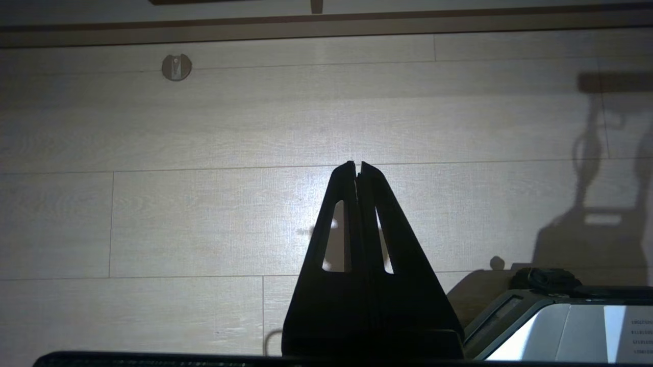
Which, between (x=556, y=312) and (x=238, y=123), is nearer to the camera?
(x=556, y=312)

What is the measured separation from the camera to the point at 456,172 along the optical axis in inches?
23.87

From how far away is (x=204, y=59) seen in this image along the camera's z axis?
64.1cm

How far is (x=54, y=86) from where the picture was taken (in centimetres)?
64.4

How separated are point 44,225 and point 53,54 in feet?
1.095

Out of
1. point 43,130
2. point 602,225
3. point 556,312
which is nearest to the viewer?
point 556,312

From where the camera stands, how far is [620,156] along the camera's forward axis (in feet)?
1.973

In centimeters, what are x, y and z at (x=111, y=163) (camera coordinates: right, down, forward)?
(-41.0, -4.6, 62.8)

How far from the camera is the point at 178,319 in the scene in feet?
1.945

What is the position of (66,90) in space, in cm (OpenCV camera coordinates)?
(-50.9, -18.9, 64.3)

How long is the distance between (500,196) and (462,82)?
22.3 centimetres

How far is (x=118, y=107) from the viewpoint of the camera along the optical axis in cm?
63.7

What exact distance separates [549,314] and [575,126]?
0.424 m

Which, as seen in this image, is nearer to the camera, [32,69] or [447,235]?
[447,235]

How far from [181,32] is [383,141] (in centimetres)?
42.1

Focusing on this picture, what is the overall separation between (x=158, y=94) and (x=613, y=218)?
34.22 inches

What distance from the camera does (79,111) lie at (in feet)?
2.095

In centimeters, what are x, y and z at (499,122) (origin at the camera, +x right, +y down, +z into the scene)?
(31.8, -12.0, 61.3)

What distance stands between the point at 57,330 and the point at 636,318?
0.860 meters

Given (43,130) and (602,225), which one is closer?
(602,225)

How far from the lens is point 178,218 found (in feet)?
2.005

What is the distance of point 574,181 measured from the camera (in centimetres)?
59.9

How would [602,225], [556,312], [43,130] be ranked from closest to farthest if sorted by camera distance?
[556,312] → [602,225] → [43,130]
